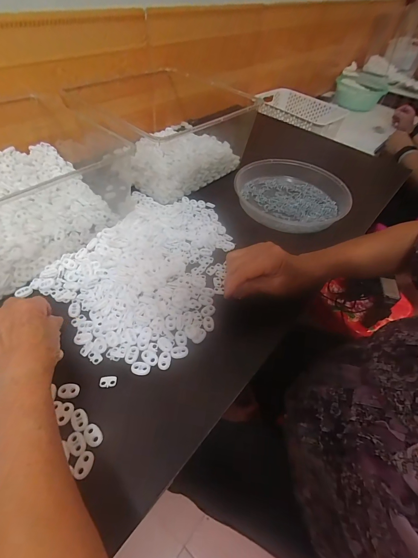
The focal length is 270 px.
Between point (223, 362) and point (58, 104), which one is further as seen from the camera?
point (58, 104)

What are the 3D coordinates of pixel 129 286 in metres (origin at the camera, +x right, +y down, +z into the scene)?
(-0.113, 0.010, 0.383)

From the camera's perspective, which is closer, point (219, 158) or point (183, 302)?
point (183, 302)

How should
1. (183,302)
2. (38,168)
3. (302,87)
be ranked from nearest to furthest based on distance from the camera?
(183,302)
(38,168)
(302,87)

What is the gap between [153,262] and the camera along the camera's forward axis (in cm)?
41.9

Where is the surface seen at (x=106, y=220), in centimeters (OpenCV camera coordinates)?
(-18.9, -10.7, 49.4)

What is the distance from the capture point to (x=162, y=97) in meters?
0.726

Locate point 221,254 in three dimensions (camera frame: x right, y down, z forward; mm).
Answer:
(22, -42, 460)

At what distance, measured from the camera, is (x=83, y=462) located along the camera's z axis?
0.261m

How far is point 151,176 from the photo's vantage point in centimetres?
52.8

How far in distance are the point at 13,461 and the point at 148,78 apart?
78.1 cm

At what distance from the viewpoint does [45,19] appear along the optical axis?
456 millimetres

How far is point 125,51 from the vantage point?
595 mm

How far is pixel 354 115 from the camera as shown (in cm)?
122.5

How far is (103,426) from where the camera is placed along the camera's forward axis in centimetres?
28.4

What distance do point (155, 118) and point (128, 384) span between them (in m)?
0.725

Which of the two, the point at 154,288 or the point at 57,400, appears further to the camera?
the point at 154,288

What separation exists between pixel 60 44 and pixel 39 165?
224 mm

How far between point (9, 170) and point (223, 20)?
70.5 cm

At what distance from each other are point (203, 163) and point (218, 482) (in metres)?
0.590

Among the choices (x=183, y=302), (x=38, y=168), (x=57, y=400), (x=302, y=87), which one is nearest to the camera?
(x=57, y=400)

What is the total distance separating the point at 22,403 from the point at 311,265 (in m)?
0.331

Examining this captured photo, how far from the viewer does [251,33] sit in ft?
2.799
